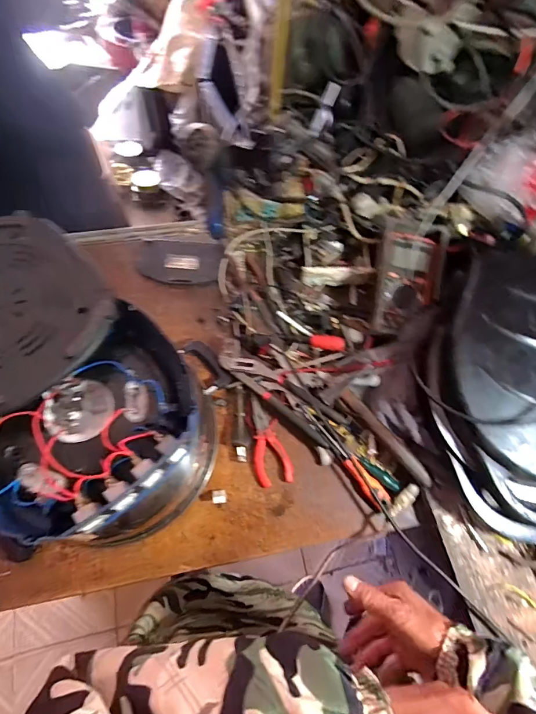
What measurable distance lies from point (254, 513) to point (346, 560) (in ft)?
3.07

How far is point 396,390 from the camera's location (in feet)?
2.05

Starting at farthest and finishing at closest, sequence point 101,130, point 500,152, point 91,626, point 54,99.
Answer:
point 101,130 > point 91,626 > point 54,99 > point 500,152

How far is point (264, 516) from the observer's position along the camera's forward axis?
0.61 meters

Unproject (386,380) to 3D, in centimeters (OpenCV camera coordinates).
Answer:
(19.2, 3.8, 64.2)

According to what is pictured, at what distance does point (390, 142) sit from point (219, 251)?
0.42 m

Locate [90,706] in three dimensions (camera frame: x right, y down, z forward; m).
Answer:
(-0.117, 0.231, 0.261)

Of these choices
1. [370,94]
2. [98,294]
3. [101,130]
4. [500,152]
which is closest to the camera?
[98,294]

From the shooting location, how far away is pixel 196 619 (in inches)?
23.42

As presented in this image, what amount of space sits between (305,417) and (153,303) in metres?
0.35

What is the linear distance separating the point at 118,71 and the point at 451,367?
87.72 inches

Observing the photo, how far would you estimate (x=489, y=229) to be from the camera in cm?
73.9

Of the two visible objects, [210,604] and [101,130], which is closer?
[210,604]

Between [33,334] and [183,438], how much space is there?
0.22 m

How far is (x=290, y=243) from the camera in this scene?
2.559 ft

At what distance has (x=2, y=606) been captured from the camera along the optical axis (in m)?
0.55

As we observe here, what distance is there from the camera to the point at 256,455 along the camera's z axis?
63.6 centimetres

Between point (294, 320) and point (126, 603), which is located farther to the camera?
point (126, 603)

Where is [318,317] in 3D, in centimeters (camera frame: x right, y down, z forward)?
(9.1, -7.1, 71.0)

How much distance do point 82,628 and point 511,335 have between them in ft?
4.75

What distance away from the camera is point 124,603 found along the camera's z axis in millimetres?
1264

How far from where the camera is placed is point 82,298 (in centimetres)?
48.6

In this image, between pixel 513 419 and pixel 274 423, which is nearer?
pixel 513 419
